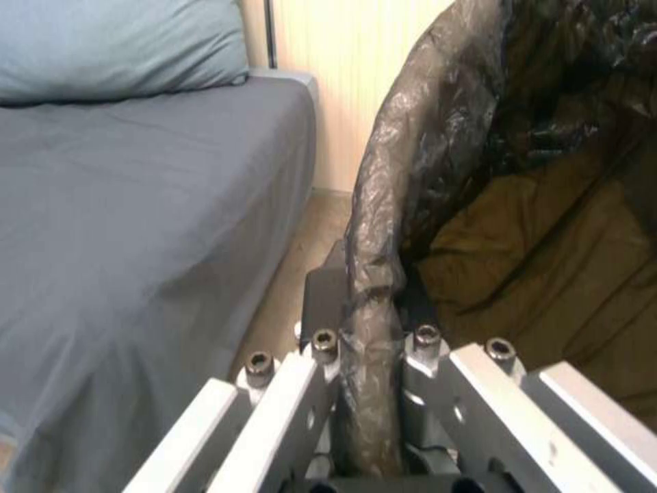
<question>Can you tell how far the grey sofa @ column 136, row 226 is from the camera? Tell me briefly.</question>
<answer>About 38.3 cm from the camera.</answer>
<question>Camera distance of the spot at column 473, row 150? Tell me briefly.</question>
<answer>Roughly 14.8 cm.</answer>
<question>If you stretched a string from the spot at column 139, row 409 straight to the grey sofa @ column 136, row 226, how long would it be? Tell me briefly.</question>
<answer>Somewhere around 15.7 cm.</answer>
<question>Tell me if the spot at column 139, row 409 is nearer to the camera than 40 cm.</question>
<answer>yes</answer>
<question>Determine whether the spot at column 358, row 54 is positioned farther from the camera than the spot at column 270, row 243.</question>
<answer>yes</answer>
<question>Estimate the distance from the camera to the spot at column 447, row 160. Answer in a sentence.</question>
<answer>It's roughly 14.0 cm from the lens.</answer>
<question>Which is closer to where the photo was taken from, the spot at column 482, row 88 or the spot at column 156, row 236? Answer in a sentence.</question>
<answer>The spot at column 482, row 88 is closer to the camera.</answer>
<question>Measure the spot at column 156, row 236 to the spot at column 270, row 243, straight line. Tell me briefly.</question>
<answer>23.3 cm or so.</answer>
